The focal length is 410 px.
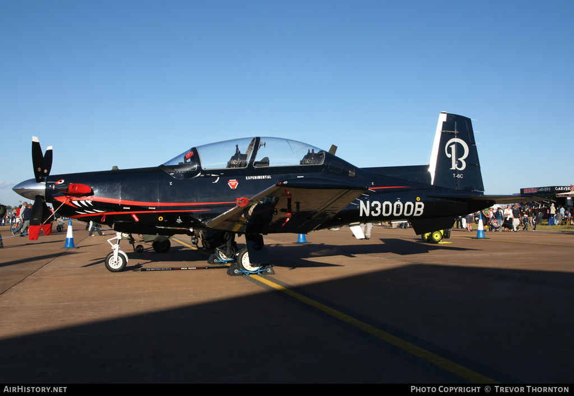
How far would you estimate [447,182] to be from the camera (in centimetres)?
976

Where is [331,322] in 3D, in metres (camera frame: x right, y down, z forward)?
(0.48, 1.35, 4.41)

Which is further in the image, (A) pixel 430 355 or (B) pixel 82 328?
(B) pixel 82 328

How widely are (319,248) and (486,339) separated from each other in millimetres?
10041

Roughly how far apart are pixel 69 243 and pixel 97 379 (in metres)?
14.0

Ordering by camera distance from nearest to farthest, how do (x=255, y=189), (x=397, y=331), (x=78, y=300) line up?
1. (x=397, y=331)
2. (x=78, y=300)
3. (x=255, y=189)

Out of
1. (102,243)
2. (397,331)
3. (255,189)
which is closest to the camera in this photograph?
(397,331)

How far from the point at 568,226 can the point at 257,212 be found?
30.1m

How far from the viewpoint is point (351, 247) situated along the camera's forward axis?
1388 cm

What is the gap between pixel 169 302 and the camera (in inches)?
219

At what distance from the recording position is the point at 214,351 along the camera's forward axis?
3498mm

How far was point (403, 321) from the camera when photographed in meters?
4.44

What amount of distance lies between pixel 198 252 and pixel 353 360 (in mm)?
10374

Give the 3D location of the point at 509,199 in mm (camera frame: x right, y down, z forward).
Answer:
(4989, 38, 9164)

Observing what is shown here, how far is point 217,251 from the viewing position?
9750 mm

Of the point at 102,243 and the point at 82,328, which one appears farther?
the point at 102,243

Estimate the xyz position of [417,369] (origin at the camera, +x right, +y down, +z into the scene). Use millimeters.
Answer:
(964, 1273, 3020)

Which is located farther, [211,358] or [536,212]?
[536,212]

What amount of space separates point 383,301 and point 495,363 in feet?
7.76

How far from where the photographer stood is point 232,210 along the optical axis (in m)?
7.00

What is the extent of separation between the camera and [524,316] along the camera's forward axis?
180 inches

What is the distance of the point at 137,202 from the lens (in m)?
7.78

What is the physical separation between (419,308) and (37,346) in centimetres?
410
